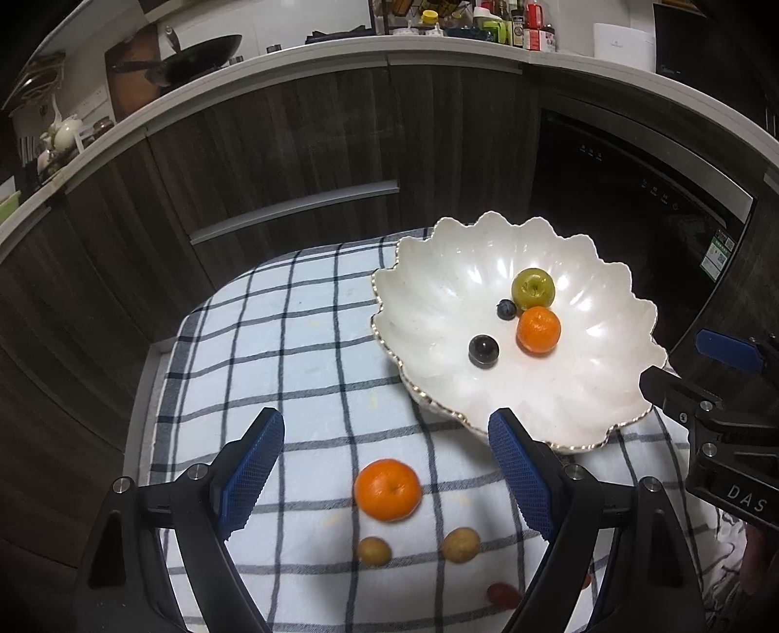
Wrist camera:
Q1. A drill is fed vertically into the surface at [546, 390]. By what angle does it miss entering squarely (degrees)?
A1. 4

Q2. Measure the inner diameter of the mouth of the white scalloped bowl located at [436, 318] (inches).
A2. 10.5

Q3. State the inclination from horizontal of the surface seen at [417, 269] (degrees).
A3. 50

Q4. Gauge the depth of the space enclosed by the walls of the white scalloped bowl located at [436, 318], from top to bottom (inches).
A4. 2.4

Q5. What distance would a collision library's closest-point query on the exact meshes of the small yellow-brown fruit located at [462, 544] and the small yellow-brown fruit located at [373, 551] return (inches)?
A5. 1.4

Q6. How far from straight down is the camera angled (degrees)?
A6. 43

